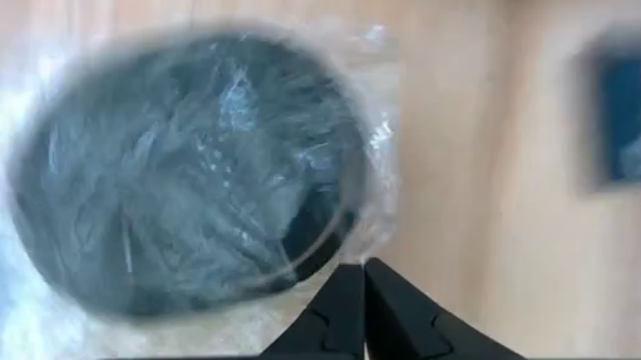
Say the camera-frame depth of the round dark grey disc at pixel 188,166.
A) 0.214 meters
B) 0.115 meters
B)

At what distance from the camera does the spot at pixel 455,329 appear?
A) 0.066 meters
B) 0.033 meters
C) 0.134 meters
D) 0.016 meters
A)

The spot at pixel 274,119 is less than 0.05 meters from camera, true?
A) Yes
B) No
B)

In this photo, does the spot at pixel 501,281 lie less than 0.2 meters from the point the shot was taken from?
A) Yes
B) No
A)

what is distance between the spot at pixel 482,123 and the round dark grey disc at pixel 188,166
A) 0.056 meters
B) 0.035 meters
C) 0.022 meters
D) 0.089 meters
D)

